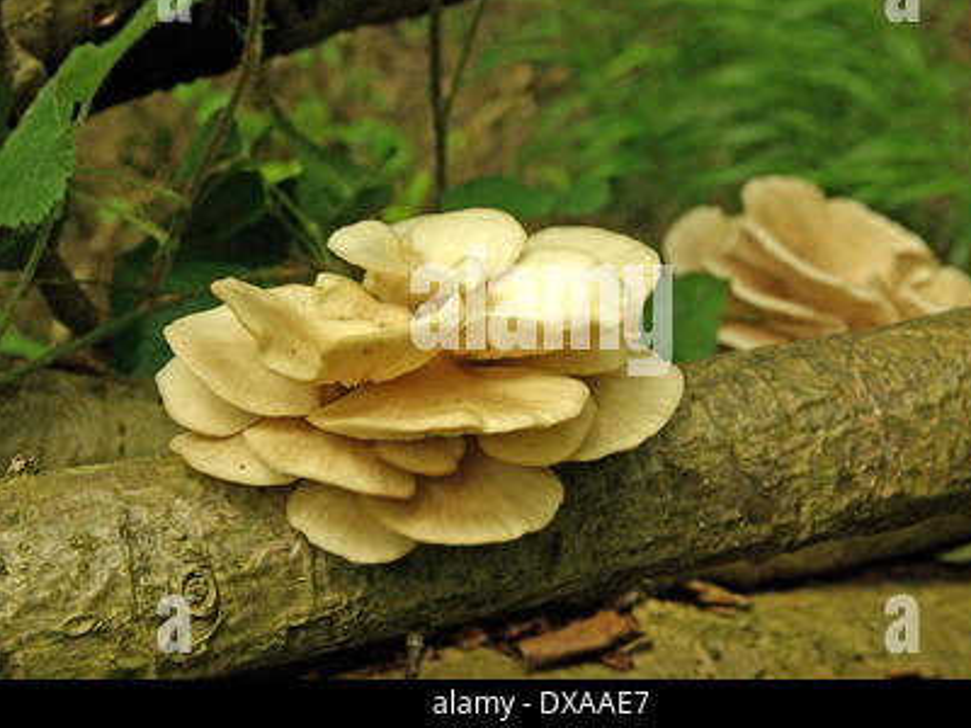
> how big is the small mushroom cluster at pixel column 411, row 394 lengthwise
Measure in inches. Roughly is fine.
approx. 7 inches
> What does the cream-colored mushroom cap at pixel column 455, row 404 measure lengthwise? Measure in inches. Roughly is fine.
approx. 4 inches
